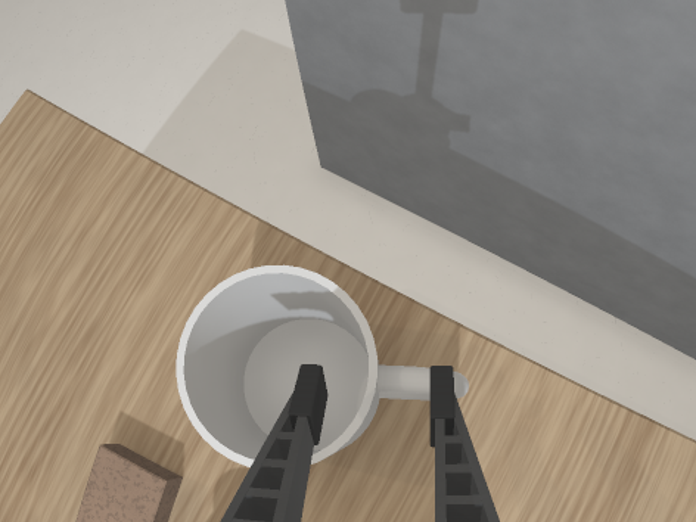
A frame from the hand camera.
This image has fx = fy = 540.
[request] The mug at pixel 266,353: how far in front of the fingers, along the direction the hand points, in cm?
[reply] ~8.1 cm.
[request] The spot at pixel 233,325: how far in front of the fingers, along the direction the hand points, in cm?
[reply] ~5.6 cm.
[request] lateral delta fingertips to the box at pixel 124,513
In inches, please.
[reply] 5.2 in left.
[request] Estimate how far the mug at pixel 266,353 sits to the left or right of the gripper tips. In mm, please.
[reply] 67 mm left.
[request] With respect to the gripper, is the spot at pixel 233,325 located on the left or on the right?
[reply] Left.
